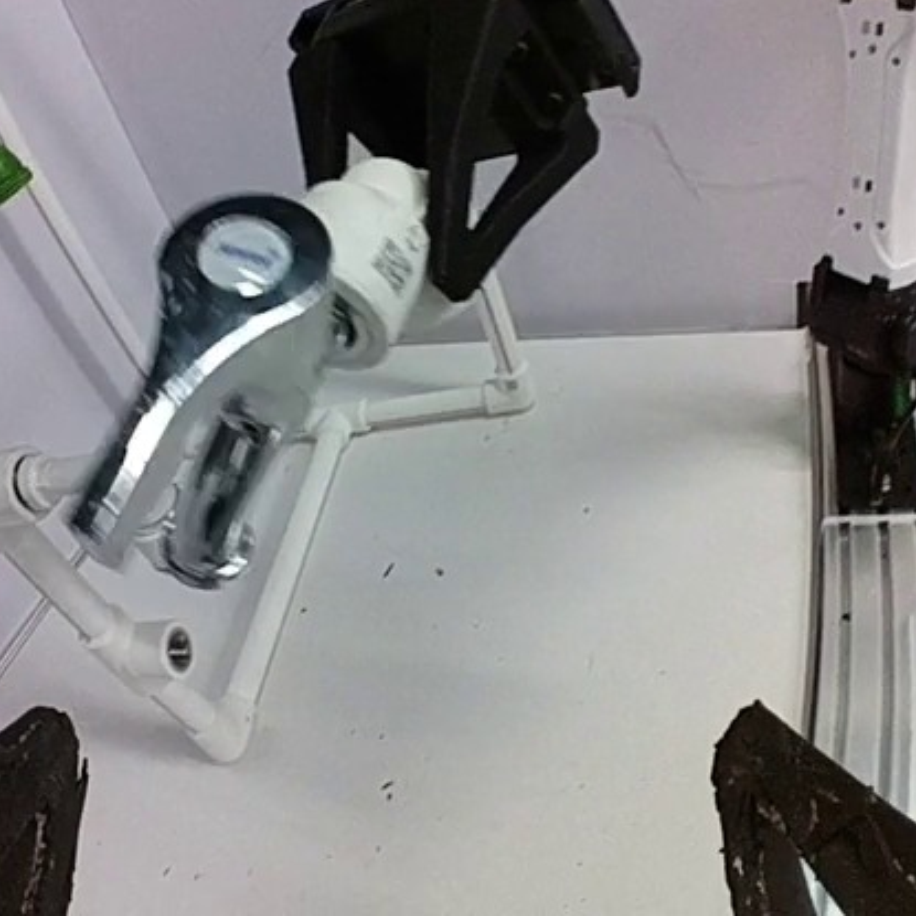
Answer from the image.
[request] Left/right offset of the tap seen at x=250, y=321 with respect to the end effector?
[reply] left: 2.4 cm
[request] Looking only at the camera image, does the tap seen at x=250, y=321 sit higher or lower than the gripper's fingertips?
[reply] higher
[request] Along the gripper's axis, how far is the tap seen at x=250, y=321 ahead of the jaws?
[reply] 4.3 cm
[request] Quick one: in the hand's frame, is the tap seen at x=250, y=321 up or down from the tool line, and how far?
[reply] up: 4.6 cm
